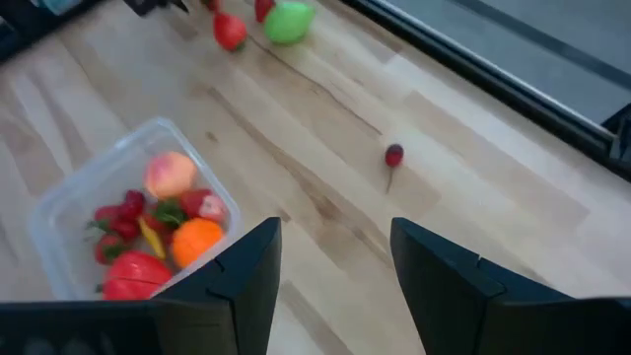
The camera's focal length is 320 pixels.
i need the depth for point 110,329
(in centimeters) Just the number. 3.5
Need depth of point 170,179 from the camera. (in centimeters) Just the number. 33.9
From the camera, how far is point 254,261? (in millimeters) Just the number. 73
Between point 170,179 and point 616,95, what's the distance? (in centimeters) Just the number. 168.6
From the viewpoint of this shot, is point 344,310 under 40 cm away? yep
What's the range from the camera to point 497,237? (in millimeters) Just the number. 316
